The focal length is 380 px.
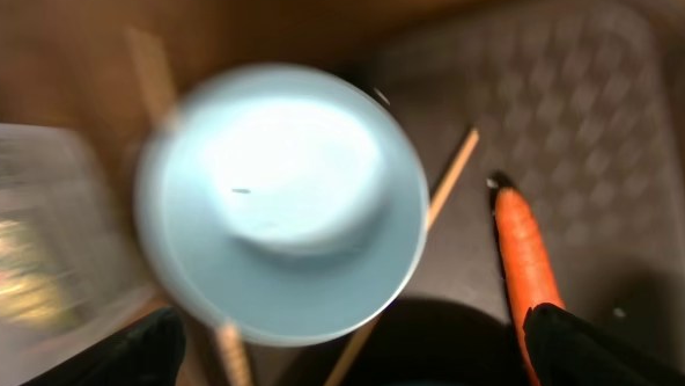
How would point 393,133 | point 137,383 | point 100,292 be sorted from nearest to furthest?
1. point 137,383
2. point 393,133
3. point 100,292

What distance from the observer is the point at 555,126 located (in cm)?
19.4

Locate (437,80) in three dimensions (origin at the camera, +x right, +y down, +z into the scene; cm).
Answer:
(5.0, -5.8, 19.4)

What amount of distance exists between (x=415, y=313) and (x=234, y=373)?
4.38 inches

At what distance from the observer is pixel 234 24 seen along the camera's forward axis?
199 millimetres

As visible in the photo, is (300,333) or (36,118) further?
(36,118)

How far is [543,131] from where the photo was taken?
194 mm

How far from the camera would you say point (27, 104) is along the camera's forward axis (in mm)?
214

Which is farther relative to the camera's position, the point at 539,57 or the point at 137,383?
the point at 539,57

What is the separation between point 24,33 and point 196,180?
0.132m

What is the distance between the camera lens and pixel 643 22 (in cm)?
18.3

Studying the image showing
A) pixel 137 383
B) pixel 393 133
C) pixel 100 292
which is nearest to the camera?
pixel 137 383

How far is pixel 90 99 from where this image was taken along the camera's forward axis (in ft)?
0.691

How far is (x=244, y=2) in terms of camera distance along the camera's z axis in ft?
0.647

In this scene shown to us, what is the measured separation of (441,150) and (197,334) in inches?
6.98

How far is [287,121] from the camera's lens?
0.197m

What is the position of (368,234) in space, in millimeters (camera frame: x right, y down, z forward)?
(14, 23, 207)

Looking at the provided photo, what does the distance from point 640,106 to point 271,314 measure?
0.708ft

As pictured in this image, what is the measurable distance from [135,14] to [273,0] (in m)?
0.075

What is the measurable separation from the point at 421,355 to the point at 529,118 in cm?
14.6

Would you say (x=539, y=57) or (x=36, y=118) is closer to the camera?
(x=539, y=57)

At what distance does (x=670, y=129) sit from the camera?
0.190 metres

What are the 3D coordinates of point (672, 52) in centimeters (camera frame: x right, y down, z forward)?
(16.8, -7.1, 18.4)
